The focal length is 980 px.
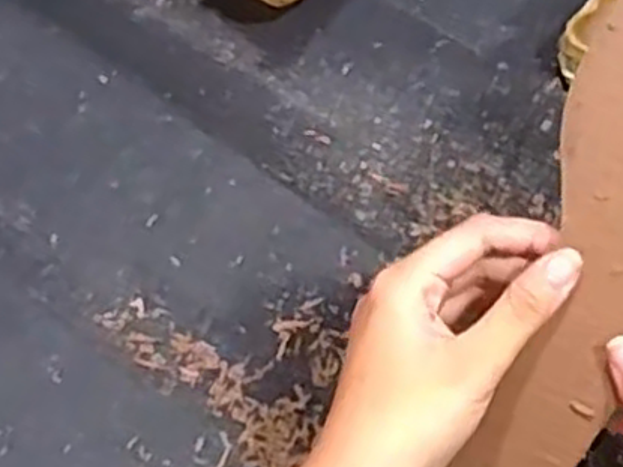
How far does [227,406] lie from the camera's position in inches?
19.85

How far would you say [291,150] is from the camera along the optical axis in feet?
1.929

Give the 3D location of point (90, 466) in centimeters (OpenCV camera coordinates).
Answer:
(-10.1, 10.7, 49.5)

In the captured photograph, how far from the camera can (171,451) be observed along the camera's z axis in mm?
495

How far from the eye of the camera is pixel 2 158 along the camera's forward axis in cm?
58.6

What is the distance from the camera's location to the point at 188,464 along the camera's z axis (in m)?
0.490

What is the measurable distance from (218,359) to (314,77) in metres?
0.202

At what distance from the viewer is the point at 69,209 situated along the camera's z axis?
22.20 inches

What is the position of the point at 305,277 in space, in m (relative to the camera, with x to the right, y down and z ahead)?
(-0.001, 0.022, 0.527)

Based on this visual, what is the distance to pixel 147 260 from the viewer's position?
54.2cm

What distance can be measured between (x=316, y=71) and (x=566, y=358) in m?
0.314

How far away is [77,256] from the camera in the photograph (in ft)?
1.809

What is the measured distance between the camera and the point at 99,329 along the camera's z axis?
52.9 centimetres

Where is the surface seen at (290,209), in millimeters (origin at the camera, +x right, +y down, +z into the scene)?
(-10, -14, 550)

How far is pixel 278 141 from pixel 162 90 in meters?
0.076
